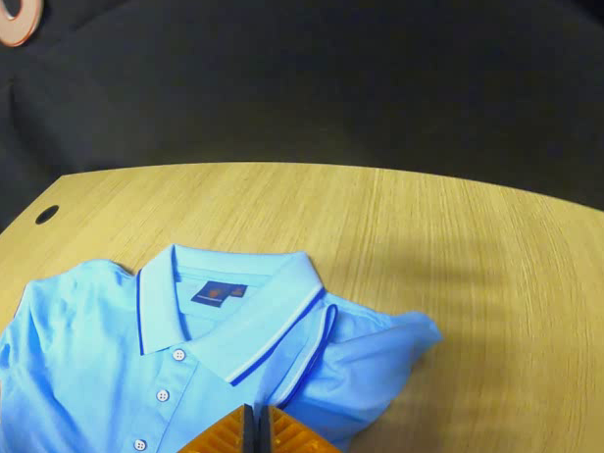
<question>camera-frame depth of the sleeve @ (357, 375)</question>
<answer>Looks like 0.162 m.</answer>
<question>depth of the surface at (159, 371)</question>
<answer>Looks like 0.180 m.</answer>
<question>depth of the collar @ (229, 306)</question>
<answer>Looks like 0.223 m.</answer>
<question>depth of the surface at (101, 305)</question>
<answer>Looks like 0.222 m.</answer>
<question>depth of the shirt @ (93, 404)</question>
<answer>Looks like 0.156 m.</answer>
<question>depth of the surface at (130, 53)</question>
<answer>Looks like 0.278 m.</answer>
